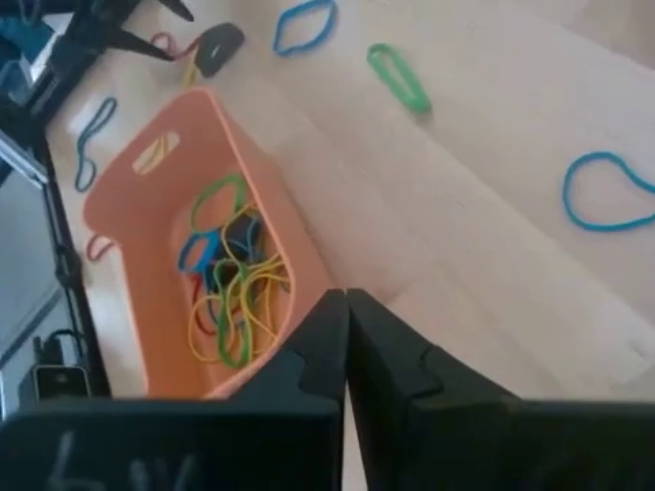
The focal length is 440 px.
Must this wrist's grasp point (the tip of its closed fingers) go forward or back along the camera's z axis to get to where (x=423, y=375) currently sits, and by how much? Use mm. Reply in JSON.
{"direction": "back", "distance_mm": 42}

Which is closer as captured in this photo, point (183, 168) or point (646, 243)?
point (646, 243)

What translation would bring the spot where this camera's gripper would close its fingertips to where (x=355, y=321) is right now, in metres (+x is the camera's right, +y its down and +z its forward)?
(0.002, -0.003, -0.018)

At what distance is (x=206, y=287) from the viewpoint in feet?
1.039

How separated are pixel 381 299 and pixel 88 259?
1.107ft

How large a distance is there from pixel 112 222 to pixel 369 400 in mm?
314

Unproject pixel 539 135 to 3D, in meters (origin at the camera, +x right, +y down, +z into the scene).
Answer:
(0.117, -0.061, 0.252)

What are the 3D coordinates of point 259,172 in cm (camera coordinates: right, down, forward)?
(-4.4, -4.7, 28.2)

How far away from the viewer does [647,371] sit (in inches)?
7.76

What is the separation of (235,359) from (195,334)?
4.4 centimetres

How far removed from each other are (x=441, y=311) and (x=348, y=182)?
0.111 metres

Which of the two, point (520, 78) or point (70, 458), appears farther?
point (520, 78)

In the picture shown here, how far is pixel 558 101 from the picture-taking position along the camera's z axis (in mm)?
252

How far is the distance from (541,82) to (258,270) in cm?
20.8

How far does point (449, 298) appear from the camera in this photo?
24.9 cm

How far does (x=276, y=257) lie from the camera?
0.990ft

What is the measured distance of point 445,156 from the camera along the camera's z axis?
277 mm

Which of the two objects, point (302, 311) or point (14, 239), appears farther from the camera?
point (14, 239)

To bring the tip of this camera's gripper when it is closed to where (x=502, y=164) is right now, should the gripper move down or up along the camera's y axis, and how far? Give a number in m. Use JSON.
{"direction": "up", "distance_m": 0.064}

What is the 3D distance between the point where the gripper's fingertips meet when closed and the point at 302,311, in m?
0.099

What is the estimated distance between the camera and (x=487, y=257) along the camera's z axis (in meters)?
0.246

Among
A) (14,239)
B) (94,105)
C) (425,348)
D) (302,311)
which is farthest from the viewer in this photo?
(14,239)

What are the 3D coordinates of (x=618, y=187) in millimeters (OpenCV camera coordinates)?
(142, -28, 224)

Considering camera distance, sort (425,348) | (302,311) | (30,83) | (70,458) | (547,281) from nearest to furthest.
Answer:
(70,458)
(425,348)
(302,311)
(547,281)
(30,83)

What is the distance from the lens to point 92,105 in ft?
1.814

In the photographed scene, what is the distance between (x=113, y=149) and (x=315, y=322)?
48.5cm

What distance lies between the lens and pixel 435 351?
77 mm
